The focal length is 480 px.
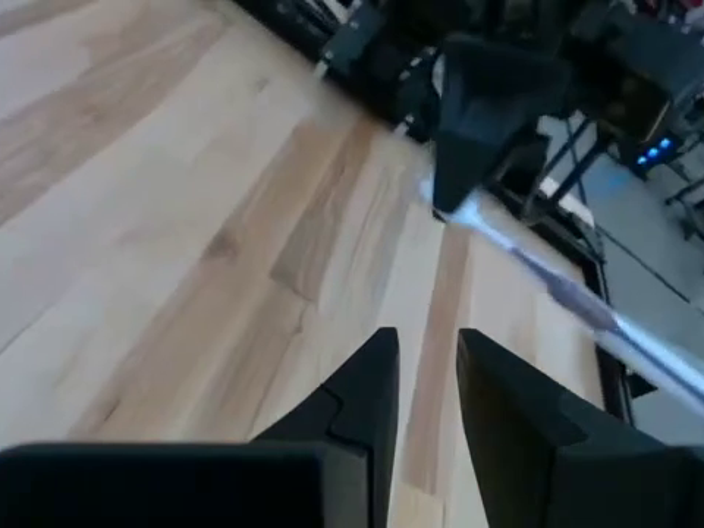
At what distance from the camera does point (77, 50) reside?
0.347 metres

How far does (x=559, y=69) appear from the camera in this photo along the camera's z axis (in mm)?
200

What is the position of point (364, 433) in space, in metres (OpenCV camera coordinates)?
(0.002, 0.022, 0.061)

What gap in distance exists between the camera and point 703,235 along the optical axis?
401.4 centimetres

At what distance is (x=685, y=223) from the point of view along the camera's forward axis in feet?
13.685

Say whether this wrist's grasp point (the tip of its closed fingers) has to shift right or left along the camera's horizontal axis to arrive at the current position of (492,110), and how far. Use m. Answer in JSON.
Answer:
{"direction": "right", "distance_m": 0.049}

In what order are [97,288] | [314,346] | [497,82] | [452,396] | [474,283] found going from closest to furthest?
[497,82] < [97,288] < [314,346] < [452,396] < [474,283]

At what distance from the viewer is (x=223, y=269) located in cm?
31.3

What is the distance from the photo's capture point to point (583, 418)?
6.3cm

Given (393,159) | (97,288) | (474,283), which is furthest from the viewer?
(393,159)

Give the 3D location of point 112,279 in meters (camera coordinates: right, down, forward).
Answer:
(-0.132, 0.008, 0.271)

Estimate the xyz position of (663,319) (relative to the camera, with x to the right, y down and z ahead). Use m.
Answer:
(1.983, 0.350, 2.886)

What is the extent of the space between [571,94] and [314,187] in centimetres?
22.2

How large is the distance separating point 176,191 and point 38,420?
0.162 metres

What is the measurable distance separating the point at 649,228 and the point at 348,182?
4021mm

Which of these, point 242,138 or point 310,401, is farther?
point 242,138

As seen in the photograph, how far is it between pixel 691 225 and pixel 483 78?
4906 millimetres

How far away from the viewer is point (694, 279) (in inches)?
143.07

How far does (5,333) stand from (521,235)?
0.500 metres

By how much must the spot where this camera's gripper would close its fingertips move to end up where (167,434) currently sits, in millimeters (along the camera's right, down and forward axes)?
(-109, 66, 134)

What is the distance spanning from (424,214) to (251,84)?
20.3 centimetres

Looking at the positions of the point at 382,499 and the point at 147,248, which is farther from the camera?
the point at 147,248

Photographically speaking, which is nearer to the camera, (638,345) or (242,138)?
(638,345)

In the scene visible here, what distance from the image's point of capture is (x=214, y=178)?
35.2cm

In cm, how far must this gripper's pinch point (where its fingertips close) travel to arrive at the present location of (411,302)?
28.7

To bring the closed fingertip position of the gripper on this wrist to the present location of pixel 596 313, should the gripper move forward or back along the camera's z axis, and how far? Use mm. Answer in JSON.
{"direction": "forward", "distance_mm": 82}

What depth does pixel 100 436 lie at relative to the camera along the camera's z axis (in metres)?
0.227
